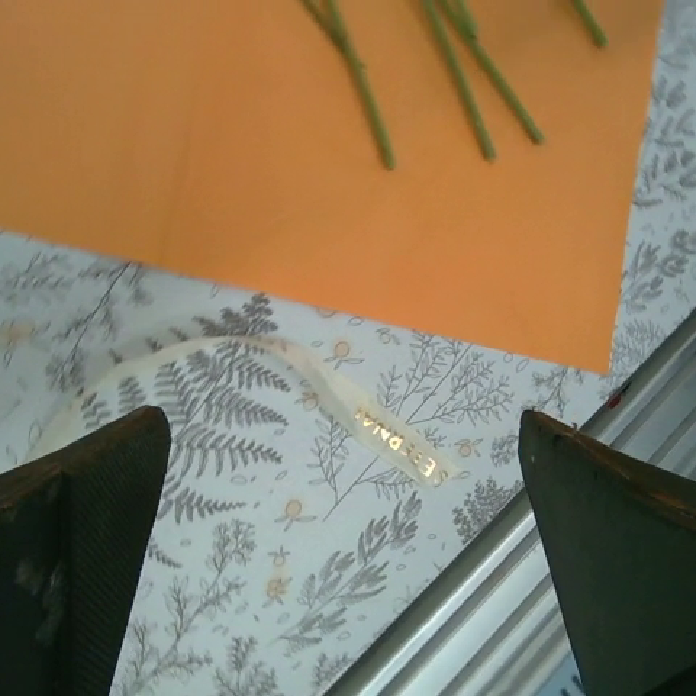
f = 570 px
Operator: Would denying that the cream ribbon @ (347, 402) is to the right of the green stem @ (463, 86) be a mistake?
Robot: no
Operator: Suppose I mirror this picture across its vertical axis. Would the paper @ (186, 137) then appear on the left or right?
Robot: right
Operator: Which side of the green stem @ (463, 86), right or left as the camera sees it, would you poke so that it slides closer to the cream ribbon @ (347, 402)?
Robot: right
